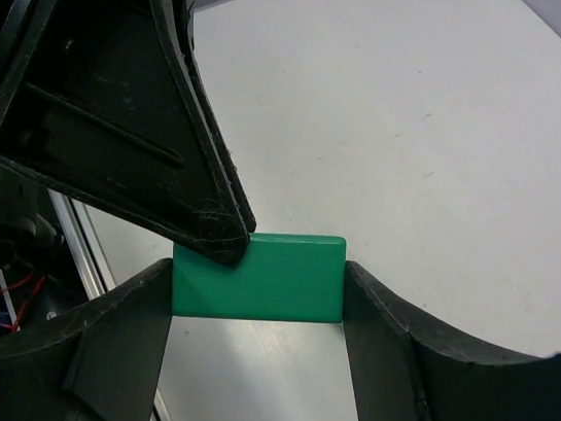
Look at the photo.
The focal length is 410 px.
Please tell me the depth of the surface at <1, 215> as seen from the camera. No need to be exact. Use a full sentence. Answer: In camera coordinates, the surface at <1, 215> has a depth of 31 centimeters.
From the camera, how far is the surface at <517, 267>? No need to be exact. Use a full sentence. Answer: Relative to the camera, the surface at <517, 267> sits at a depth of 46 centimeters.
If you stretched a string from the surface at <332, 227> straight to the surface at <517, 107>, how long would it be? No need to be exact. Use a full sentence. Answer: Measured in 3D, the distance from the surface at <332, 227> to the surface at <517, 107> is 31 centimeters.
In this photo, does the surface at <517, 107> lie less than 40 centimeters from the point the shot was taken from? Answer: No
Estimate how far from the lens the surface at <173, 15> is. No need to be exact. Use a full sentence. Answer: The surface at <173, 15> appears at a camera distance of 12 centimeters.
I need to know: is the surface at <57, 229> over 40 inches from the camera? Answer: No
